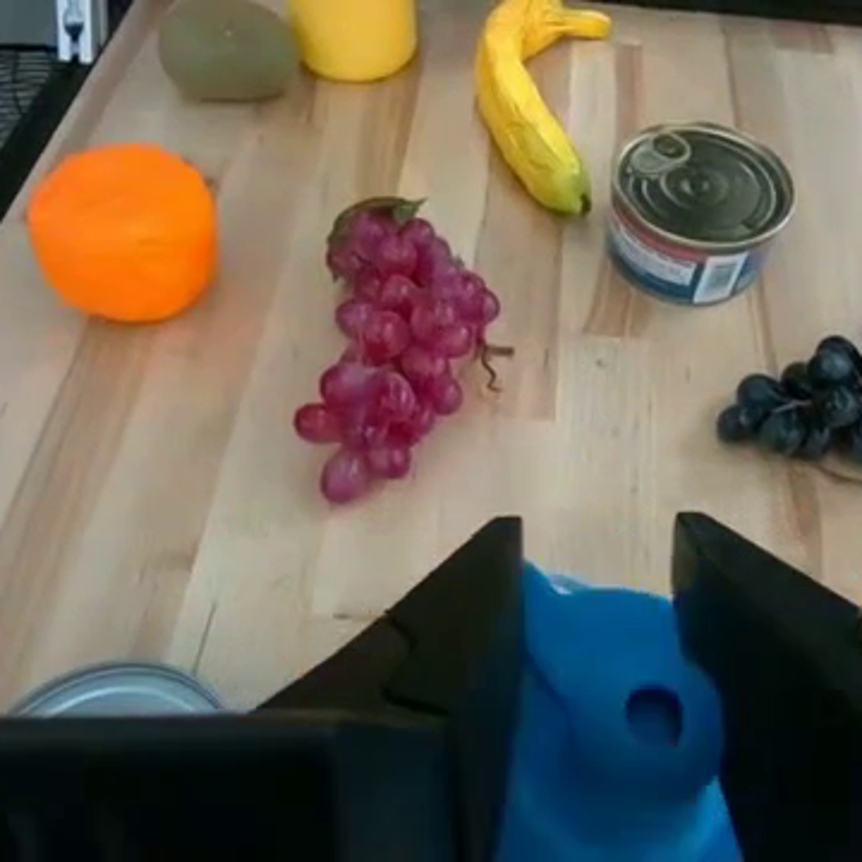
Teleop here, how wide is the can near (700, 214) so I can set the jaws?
0.080 m
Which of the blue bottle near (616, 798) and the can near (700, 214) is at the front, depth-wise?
the blue bottle
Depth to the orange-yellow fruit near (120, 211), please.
0.312 m
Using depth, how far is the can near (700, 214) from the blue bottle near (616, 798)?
0.300 m
